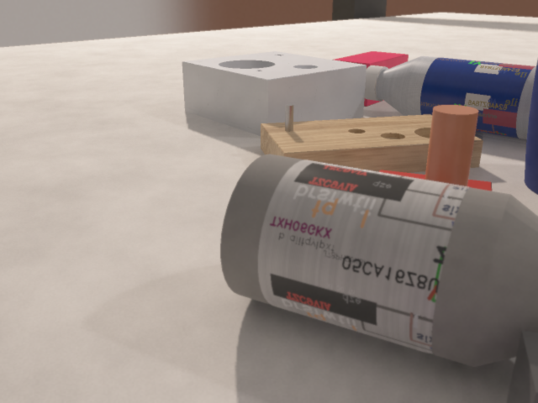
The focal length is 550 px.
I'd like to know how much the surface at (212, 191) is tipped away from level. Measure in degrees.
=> 0 deg.
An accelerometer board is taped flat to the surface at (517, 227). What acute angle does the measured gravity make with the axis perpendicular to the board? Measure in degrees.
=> 37 deg.
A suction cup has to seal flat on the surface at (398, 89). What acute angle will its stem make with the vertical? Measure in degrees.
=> 85 deg.
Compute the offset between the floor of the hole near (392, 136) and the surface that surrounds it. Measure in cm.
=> 0.3cm.
